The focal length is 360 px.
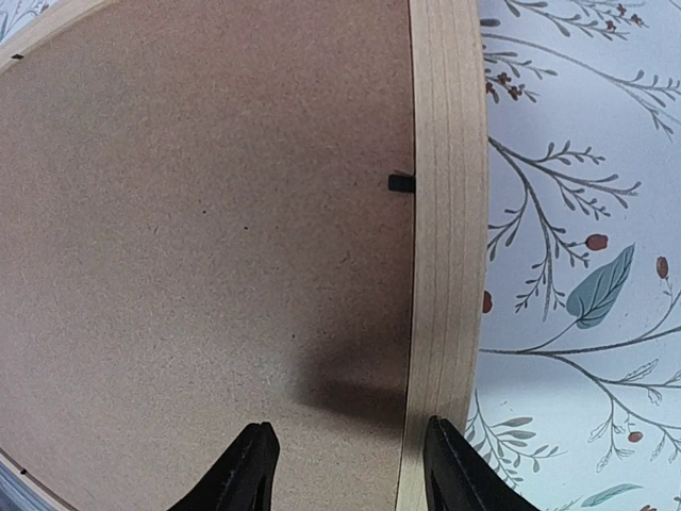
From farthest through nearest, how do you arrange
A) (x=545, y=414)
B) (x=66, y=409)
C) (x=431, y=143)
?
1. (x=66, y=409)
2. (x=545, y=414)
3. (x=431, y=143)

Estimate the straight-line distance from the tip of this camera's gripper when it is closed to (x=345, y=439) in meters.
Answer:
0.018

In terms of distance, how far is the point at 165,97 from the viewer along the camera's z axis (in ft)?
0.351

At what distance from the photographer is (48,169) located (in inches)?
4.93

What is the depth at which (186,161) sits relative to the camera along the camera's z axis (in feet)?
0.353

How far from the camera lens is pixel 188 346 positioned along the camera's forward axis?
0.117m

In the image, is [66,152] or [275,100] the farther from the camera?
[66,152]

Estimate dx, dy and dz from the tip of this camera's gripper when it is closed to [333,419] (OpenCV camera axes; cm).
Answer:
(-0.4, 0.1, 1.6)

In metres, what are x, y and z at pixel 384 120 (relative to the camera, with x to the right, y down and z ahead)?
(0.012, -0.036, 0.094)

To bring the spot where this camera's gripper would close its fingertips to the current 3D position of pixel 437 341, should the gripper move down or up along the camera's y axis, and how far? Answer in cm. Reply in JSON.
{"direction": "up", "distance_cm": 2.9}

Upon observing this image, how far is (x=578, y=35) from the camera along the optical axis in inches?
3.46

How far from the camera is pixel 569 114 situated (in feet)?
0.309

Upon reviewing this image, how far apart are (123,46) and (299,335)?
129mm

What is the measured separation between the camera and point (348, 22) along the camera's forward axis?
93 millimetres

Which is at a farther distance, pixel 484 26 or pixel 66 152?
pixel 66 152

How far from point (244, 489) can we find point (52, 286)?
138 mm

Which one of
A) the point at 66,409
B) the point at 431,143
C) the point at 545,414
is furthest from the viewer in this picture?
the point at 66,409

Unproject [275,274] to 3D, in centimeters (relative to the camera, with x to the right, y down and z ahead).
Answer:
(-2.0, 0.6, 10.6)

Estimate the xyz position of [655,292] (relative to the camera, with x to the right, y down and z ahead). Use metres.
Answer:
(0.111, 0.014, 0.094)

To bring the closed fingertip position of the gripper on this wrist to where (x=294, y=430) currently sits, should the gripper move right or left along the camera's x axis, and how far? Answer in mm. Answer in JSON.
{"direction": "left", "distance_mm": 18}

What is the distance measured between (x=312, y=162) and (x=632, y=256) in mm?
109

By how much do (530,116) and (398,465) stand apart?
0.121m

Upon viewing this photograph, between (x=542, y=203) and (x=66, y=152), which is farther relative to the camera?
(x=66, y=152)

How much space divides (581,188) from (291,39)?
10.2 cm

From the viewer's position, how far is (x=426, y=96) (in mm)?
86

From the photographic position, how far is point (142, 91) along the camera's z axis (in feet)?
0.357

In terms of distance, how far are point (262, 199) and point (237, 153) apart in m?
0.016
